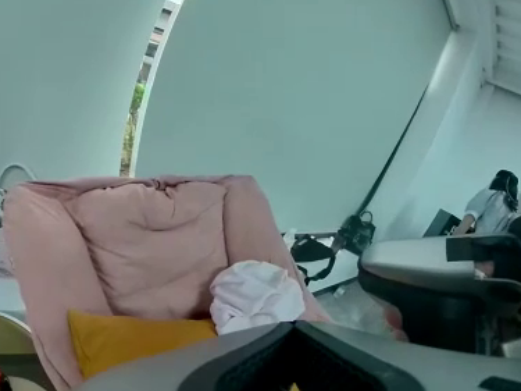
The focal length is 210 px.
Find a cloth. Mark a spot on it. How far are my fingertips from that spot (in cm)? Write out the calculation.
Where the fingertips would meet: pixel (301, 319), depth: about 11.0 cm
Cloth: pixel (257, 291), depth: about 48.0 cm
Forward = object depth - fingertip depth = 48.0 - 11.0 = 37.0 cm
Right of the fingertips: about -7.8 cm
Down from the fingertips: about 10.9 cm
Total distance = sqrt(forward^2 + right^2 + down^2) = sqrt(37.0^2 + (-7.8)^2 + 10.9^2) = 39.4 cm
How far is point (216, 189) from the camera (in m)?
0.56
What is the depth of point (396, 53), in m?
0.94
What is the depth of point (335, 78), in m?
0.83
